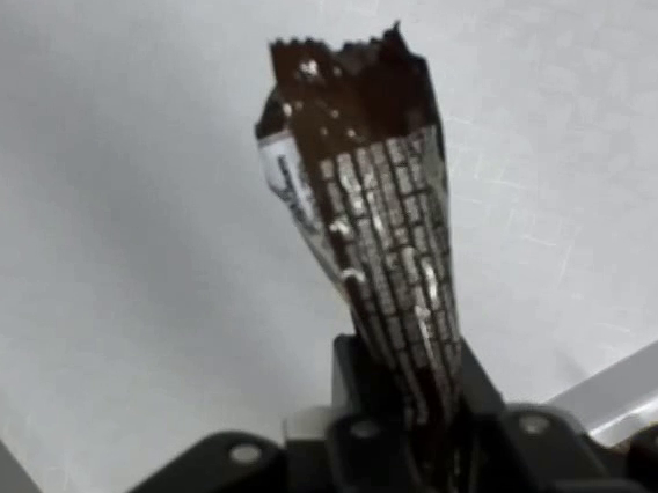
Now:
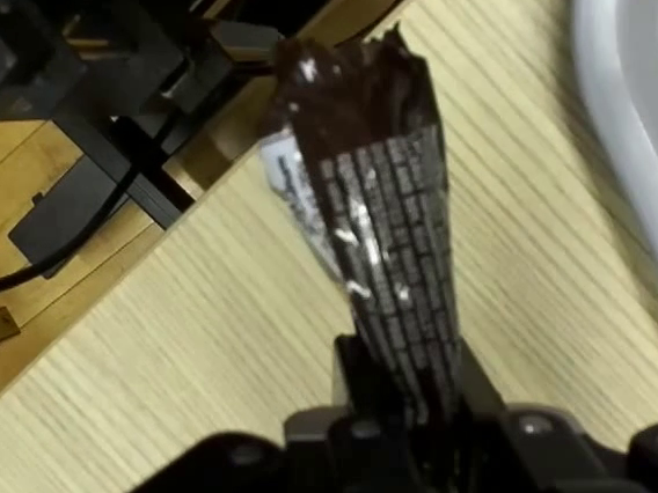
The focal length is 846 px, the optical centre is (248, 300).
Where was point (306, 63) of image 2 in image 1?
moved
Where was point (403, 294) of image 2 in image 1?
moved
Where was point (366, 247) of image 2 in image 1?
moved
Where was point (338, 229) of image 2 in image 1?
moved
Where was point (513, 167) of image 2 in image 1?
out of view
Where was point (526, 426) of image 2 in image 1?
on the gripper
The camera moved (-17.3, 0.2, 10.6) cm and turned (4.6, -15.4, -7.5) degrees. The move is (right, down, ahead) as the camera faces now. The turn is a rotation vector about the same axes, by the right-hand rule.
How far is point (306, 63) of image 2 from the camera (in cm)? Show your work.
Match in image 1: it moved, so can't triangulate
Estimated depth ≈ 13.9 cm
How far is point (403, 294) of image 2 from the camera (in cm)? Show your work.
Match in image 1: it moved, so can't triangulate
Estimated depth ≈ 14.2 cm
